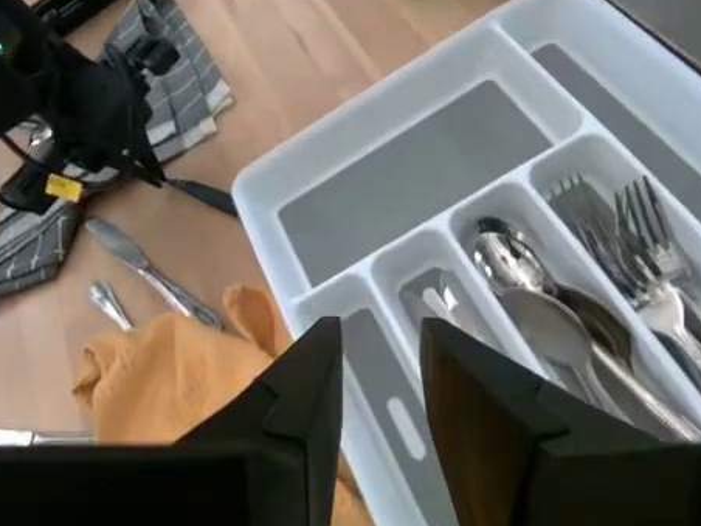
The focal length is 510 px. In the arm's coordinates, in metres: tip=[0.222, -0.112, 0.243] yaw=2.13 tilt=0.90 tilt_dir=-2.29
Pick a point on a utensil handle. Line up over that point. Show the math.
Utensil handle: at (675, 422)
Going straight down, the gripper lands at: (480, 462)
Offset right in the image ≈ 0.106 m
Offset up in the image ≈ 0.014 m
Image right, in the arm's axes = (cos(yaw), sin(yaw)) = (cos(2.13), sin(2.13)) = (-0.531, 0.848)
Image up, in the arm's axes = (-sin(yaw), cos(yaw)) = (-0.848, -0.531)
Move = offset right * image right + offset up * image up = 0.106 * (-0.531, 0.848) + 0.014 * (-0.848, -0.531) = (-0.068, 0.082) m
Target = tip + move = (0.222, -0.112) + (-0.068, 0.082) = (0.154, -0.030) m
Length of the move = sqrt((-0.068)^2 + 0.082^2) = 0.107 m
Already lined up (within 0.02 m)? 0.107 >= 0.02, so no
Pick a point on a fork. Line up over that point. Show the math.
Fork: at (638, 255)
Going straight down, the gripper lands at: (480, 462)
Offset right in the image ≈ 0.109 m
Offset up in the image ≈ 0.111 m
Image right, in the arm's axes = (cos(yaw), sin(yaw)) = (cos(2.13), sin(2.13)) = (-0.531, 0.848)
Image up, in the arm's axes = (-sin(yaw), cos(yaw)) = (-0.848, -0.531)
Move = offset right * image right + offset up * image up = 0.109 * (-0.531, 0.848) + 0.111 * (-0.848, -0.531) = (-0.152, 0.033) m
Target = tip + move = (0.222, -0.112) + (-0.152, 0.033) = (0.070, -0.079) m
Length of the move = sqrt((-0.152)^2 + 0.033^2) = 0.156 m
Already lined up (within 0.02 m)? 0.156 >= 0.02, so no
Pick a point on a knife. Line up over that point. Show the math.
Knife: at (110, 236)
Going straight down, the gripper lands at: (480, 462)
Offset right in the image ≈ -0.324 m
Offset up in the image ≈ 0.213 m
Image right, in the arm's axes = (cos(yaw), sin(yaw)) = (cos(2.13), sin(2.13)) = (-0.531, 0.848)
Image up, in the arm's axes = (-sin(yaw), cos(yaw)) = (-0.848, -0.531)
Move = offset right * image right + offset up * image up = -0.324 * (-0.531, 0.848) + 0.213 * (-0.848, -0.531) = (-0.009, -0.388) m
Target = tip + move = (0.222, -0.112) + (-0.009, -0.388) = (0.213, -0.500) m
Length of the move = sqrt((-0.009)^2 + (-0.388)^2) = 0.388 m
Already lined up (within 0.02 m)? 0.388 >= 0.02, so no
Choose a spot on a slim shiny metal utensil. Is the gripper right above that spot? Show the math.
Slim shiny metal utensil: at (100, 292)
Going straight down, the gripper lands at: (480, 462)
Offset right in the image ≈ -0.325 m
Offset up in the image ≈ 0.155 m
Image right, in the arm's axes = (cos(yaw), sin(yaw)) = (cos(2.13), sin(2.13)) = (-0.531, 0.848)
Image up, in the arm's axes = (-sin(yaw), cos(yaw)) = (-0.848, -0.531)
Move = offset right * image right + offset up * image up = -0.325 * (-0.531, 0.848) + 0.155 * (-0.848, -0.531) = (0.041, -0.358) m
Target = tip + move = (0.222, -0.112) + (0.041, -0.358) = (0.263, -0.470) m
Length of the move = sqrt(0.041^2 + (-0.358)^2) = 0.360 m
Lined up (within 0.02 m)? 0.360 >= 0.02, so no
